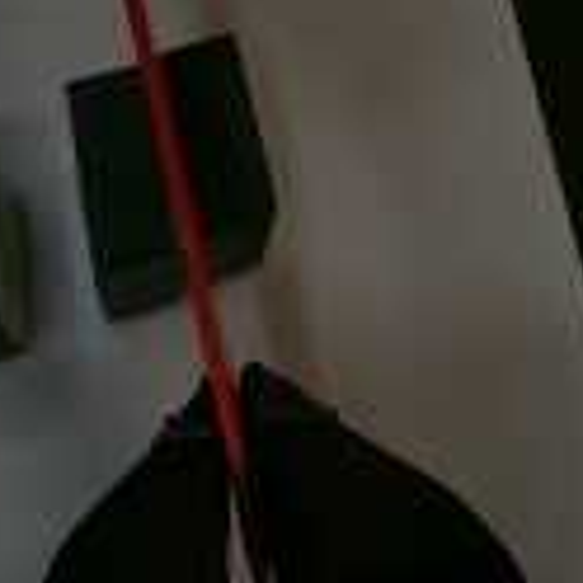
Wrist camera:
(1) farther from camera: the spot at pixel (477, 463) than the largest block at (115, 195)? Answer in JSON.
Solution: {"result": true}
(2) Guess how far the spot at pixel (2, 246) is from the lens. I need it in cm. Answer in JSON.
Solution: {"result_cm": 15.9}
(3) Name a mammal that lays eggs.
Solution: The platypus is a mammal that lays eggs.
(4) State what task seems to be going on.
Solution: The gripper seems to be handling or moving a thin red rod or cord above a dark block, though the exact goal isn't clear.
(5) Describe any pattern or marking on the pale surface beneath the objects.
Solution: Plain, with no clear markings
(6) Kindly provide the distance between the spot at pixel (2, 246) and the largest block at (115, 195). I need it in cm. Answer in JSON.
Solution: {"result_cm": 3.1}
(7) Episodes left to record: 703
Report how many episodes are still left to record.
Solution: There are 703 episodes left to record.
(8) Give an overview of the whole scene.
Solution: A dark gripper reaches in from the bottom of a dimly lit view over a pale surface. A thin red rod or cord runs from between its jaws up across a dark, boxy block. Part of another object with some green on it shows at the left edge, and a dark area lies beyond the pale surface on the right.
